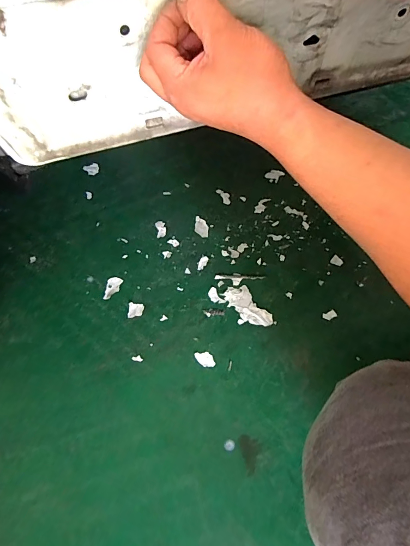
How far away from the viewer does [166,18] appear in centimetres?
27.9

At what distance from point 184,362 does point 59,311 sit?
265 mm

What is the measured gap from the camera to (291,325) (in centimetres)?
63.5

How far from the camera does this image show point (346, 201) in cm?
25.5

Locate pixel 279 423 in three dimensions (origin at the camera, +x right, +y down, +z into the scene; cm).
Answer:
(12.2, 24.4, 56.3)

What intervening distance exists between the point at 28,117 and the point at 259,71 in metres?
0.246

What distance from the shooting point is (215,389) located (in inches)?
23.21

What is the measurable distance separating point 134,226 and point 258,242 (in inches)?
10.80

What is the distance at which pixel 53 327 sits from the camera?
654 millimetres

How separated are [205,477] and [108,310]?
1.095 feet

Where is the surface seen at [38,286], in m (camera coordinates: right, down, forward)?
(-0.336, 0.028, 0.702)

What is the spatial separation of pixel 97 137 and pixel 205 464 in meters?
0.489

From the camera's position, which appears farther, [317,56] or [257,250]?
[257,250]

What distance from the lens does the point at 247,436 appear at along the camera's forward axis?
55.3cm

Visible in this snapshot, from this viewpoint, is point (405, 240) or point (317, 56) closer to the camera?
point (405, 240)

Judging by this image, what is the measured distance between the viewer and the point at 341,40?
0.389m

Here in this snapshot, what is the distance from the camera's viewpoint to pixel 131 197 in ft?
2.673

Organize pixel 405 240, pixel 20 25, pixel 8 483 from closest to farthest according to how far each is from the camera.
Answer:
1. pixel 405 240
2. pixel 20 25
3. pixel 8 483

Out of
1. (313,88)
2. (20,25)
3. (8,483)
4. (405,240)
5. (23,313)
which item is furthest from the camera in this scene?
(23,313)

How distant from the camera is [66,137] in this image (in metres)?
0.398

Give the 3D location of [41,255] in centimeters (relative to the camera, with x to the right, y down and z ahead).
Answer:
(-34.8, -3.8, 73.8)

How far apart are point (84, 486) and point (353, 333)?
504mm
